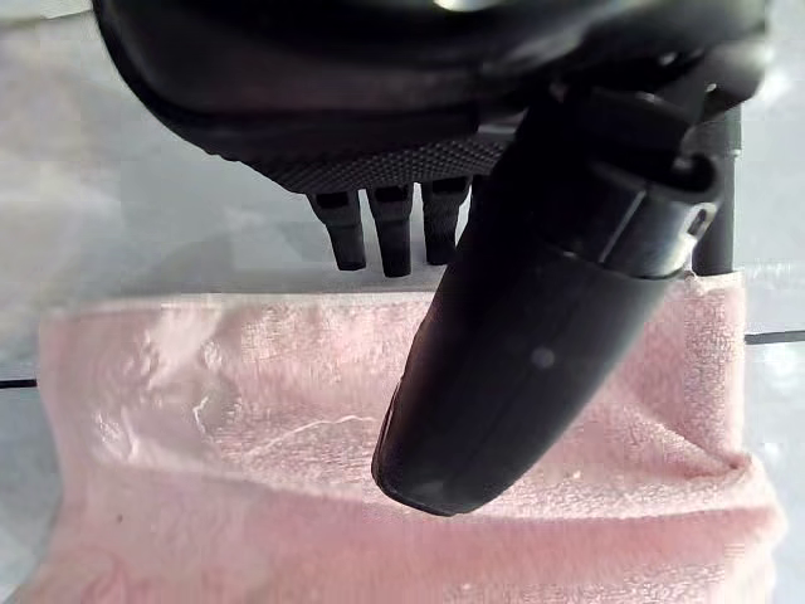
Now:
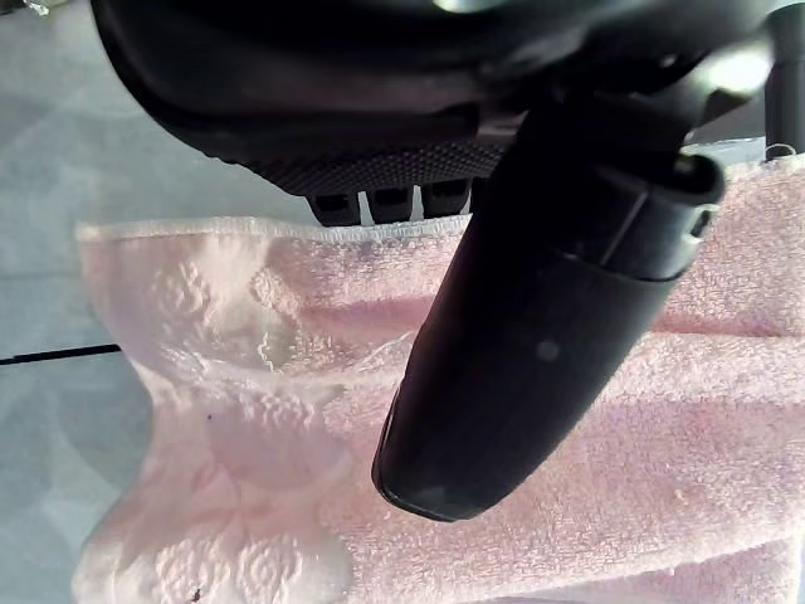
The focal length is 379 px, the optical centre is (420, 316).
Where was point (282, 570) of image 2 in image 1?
out of view
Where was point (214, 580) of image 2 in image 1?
out of view
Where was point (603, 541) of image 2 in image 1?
out of view
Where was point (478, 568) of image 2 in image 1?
out of view
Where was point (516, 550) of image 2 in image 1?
out of view
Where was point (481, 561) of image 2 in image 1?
out of view
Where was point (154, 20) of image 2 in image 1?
on the gripper
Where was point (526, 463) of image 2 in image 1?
on the gripper
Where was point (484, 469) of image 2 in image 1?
on the gripper
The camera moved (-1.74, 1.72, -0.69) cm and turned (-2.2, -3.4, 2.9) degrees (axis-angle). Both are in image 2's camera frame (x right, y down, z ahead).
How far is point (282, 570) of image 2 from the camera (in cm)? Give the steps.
Same point in image 1: out of view, so can't triangulate
Depth: about 17.2 cm
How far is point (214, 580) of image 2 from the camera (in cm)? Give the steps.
Same point in image 1: out of view, so can't triangulate
Depth: about 17.4 cm
